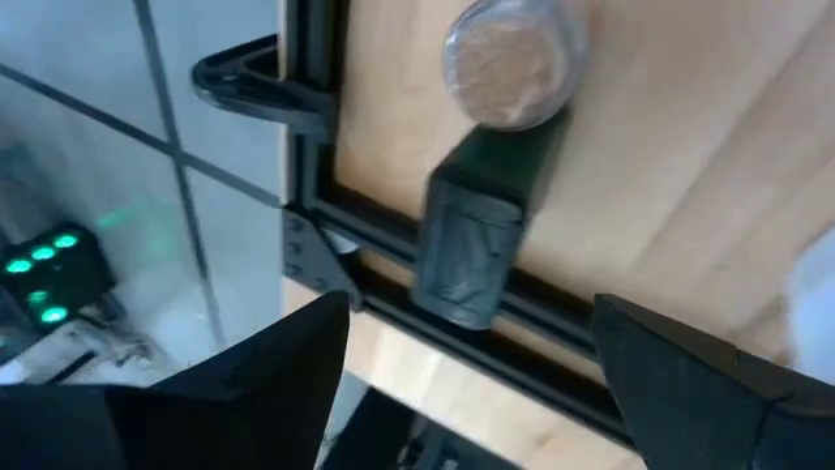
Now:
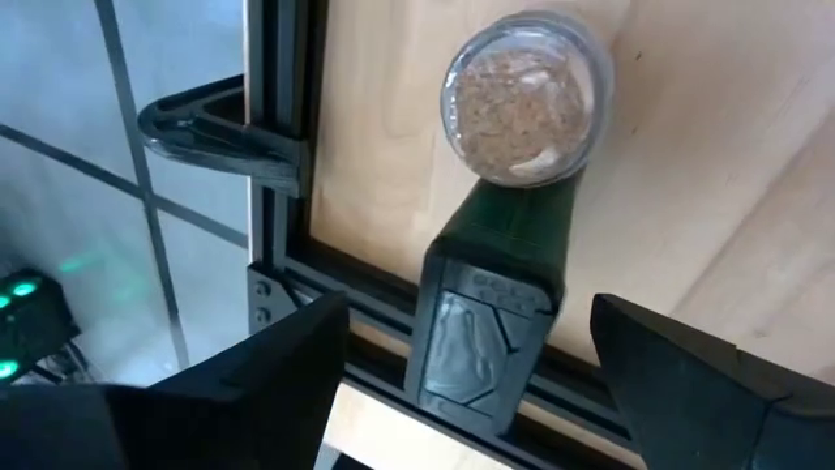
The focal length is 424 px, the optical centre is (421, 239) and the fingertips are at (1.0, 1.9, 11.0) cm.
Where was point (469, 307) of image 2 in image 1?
[460, 220]
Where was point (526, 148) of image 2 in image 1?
[510, 96]
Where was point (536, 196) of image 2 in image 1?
[521, 137]
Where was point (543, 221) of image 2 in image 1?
[523, 156]
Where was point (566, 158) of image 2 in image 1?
[544, 105]
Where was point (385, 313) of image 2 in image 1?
[399, 248]
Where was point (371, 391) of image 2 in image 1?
[386, 318]
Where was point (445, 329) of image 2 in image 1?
[443, 239]
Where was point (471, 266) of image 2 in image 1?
[462, 188]
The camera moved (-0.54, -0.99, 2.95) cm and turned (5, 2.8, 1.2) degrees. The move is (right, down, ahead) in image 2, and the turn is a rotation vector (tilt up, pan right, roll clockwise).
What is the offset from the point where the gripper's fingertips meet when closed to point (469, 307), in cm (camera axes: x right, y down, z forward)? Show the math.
Match in image 1: (460, 220)
Lens distortion: small
With the camera's turn undone = (460, 220) rotated by (-5, -2.8, -1.2) degrees = (439, 256)
Shift in y = 256 - 307 = -51 px
Pixels from centre = 256 - 239 = 17 px
Depth = (focal length × move down - pixels from centre × move ahead) / shift = (424 × (-0.99) - 17 × 2.95) / (-51) = (-419.76 - 50.15) / (-51) = -469.91 / (-51) = 9.2 cm
Right of the camera = (x - centre x) × depth / focal length = (469 - 421) × 9.2 / 424 = 1.0 cm
Down from the camera = (y - centre y) × depth / focal length = (307 - 239) × 9.2 / 424 = 1.5 cm
From the fingertips = (right, down, depth) - fingertips = (1.0, 1.5, 9.2) - (1.0, 1.9, 11.0) = (0.0, -0.4, -1.8) cm
Between the fingers? yes
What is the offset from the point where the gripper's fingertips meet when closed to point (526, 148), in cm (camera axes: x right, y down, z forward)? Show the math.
Match in image 1: (510, 96)
Lens distortion: small
With the camera's turn undone = (510, 96) rotated by (-5, -2.8, -1.2) degrees = (484, 136)
Shift in x = 484 - 526 = -42 px
Pixels from centre = 484 - 421 = 63 px
Depth = (focal length × move right - pixels from centre × move ahead) / shift = (424 × (-0.54) - 63 × 2.95) / (-42) = (-228.96 - 185.85) / (-42) = -414.81 / (-42) = 9.9 cm
Right of the camera = (x - centre x) × depth / focal length = (526 - 421) × 9.9 / 424 = 2.5 cm
Down from the camera = (y - centre y) × depth / focal length = (148 - 239) × 9.9 / 424 = -2.1 cm
From the fingertips = (right, down, depth) - fingertips = (2.5, -2.1, 9.9) - (1.0, 1.9, 11.0) = (1.5, -4.0, -1.1) cm
Between the fingers? no
